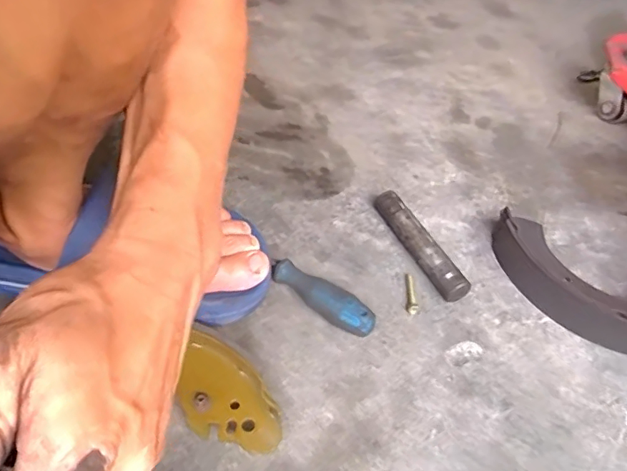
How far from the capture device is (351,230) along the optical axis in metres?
0.488

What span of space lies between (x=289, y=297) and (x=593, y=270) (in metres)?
0.290

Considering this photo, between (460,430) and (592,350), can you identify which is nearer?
(460,430)

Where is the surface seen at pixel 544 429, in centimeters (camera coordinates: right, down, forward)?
(16.9, 14.2, 36.9)

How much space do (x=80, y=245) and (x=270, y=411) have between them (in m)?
0.188

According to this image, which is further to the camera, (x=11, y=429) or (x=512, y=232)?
(x=512, y=232)

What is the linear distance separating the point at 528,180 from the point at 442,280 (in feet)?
0.683

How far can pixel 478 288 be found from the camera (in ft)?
1.475

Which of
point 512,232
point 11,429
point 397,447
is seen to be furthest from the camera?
point 512,232

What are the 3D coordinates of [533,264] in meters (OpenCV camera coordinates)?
(0.188, 0.024, 0.426)

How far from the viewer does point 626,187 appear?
0.550 m

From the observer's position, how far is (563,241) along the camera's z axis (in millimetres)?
498

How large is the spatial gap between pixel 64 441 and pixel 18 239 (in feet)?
0.812

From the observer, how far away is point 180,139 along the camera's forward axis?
9.27 inches

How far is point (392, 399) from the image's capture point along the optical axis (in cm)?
37.8

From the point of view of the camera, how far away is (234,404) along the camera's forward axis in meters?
0.347

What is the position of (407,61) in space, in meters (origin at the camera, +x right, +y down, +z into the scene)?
(0.133, -0.245, 0.700)

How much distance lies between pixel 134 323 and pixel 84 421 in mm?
43

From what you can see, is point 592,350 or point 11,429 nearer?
point 11,429

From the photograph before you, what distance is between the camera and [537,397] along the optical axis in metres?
0.386

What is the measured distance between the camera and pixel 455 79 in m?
0.678

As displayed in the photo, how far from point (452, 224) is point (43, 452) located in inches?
16.44

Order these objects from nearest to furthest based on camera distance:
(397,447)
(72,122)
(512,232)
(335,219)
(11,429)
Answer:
1. (11,429)
2. (72,122)
3. (397,447)
4. (512,232)
5. (335,219)
